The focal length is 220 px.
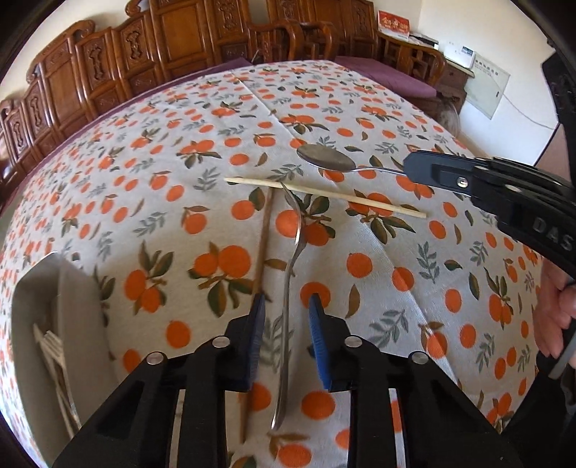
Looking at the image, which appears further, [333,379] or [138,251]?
[138,251]

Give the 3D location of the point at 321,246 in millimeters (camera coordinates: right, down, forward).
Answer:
(26, 1, 168)

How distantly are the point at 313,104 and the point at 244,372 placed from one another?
34.9 centimetres

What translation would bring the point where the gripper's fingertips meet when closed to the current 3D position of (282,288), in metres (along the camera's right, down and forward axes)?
(-0.003, -0.005, 0.021)

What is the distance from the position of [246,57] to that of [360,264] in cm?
118.9

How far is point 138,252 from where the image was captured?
0.165 m

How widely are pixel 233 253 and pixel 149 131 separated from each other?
284 millimetres

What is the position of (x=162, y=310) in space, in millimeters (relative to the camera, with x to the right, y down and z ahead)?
(-93, 49, 141)

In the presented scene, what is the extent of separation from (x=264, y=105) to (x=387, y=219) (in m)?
0.250

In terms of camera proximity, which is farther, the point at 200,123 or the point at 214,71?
the point at 214,71

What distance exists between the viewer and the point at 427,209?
0.190 m

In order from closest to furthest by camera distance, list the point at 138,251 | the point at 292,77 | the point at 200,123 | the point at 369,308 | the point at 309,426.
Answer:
1. the point at 309,426
2. the point at 369,308
3. the point at 138,251
4. the point at 200,123
5. the point at 292,77

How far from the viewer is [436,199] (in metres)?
0.197

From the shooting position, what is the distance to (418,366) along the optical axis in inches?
2.40

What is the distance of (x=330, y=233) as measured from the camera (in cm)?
17.4

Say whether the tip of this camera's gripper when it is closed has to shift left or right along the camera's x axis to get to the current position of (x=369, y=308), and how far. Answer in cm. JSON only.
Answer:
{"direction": "right", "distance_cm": 5.8}

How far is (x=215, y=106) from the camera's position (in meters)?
0.299

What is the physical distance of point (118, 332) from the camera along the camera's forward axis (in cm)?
12.9

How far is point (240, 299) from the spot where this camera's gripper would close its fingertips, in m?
0.037

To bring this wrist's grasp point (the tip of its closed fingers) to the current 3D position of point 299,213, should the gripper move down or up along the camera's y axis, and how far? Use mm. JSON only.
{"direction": "up", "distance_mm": 61}

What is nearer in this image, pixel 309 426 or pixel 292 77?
pixel 309 426

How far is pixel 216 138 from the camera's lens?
9.64 inches

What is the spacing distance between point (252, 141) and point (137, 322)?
0.222m

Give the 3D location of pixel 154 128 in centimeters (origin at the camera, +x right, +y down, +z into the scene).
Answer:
(-21.7, -19.0, 27.7)

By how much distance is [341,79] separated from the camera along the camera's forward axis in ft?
1.229

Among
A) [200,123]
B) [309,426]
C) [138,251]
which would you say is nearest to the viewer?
[309,426]

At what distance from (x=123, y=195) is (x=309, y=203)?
0.212 m
